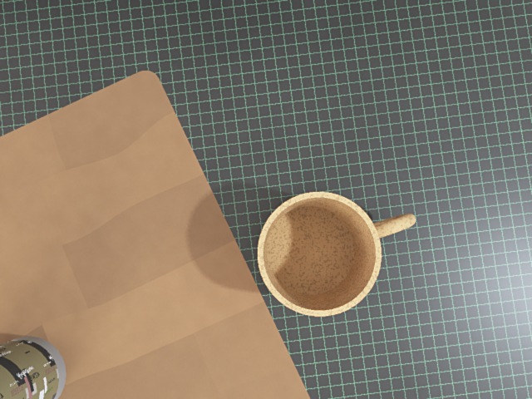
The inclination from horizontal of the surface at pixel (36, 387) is 90 degrees.
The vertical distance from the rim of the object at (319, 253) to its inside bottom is 7.8 centimeters.
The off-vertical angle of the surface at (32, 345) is 0 degrees.
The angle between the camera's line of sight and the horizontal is 86 degrees.
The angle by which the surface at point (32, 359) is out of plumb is 0 degrees.
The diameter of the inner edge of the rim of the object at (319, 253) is 8.3 centimeters.
